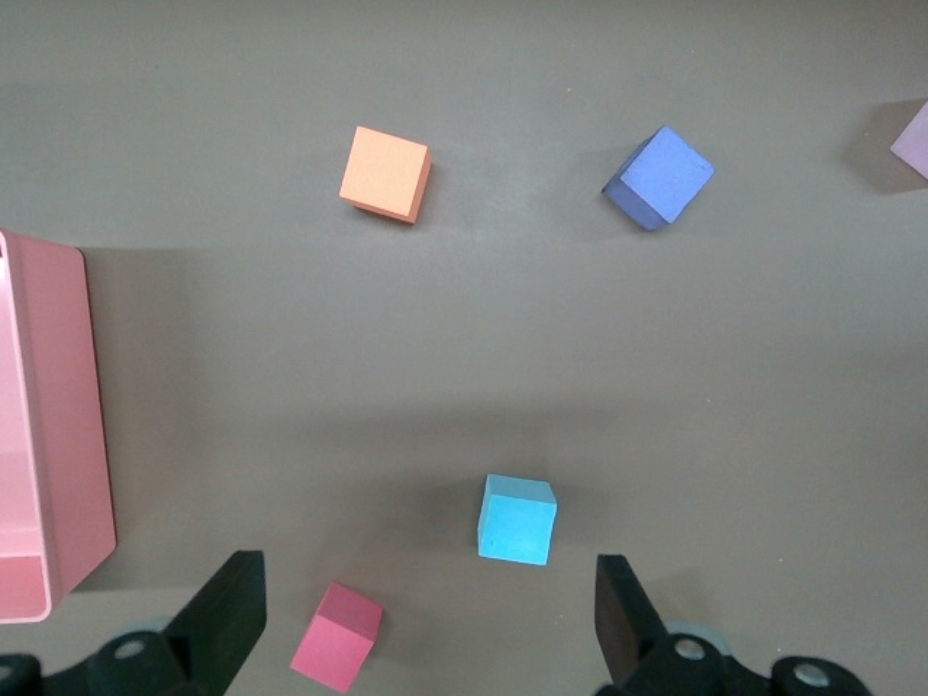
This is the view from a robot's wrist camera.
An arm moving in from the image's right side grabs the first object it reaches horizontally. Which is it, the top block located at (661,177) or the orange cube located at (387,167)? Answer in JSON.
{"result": "the top block"}

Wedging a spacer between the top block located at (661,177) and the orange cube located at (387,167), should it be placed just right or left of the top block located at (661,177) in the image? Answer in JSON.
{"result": "left"}

